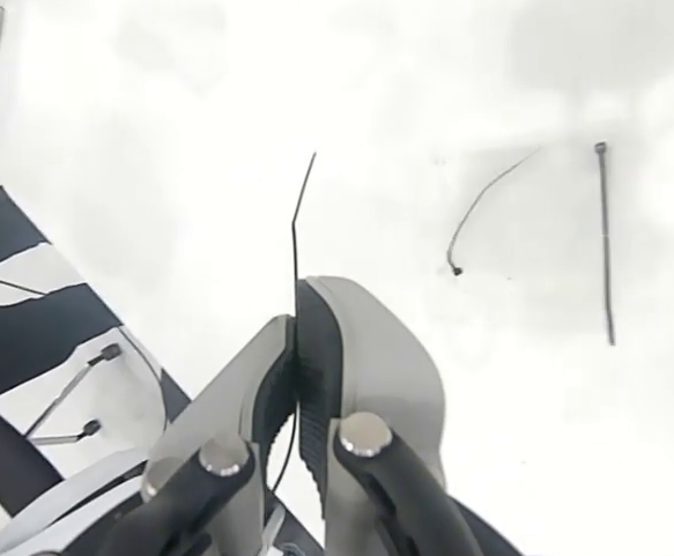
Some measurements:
is pixel <83, 147> more distant from the lens than pixel <538, 280>
Answer: yep
is pixel <87, 155> more distant from the lens than pixel <423, 331>
Answer: yep
Distance, pixel <423, 331> to pixel <538, 280> (m)?
Answer: 0.078 m
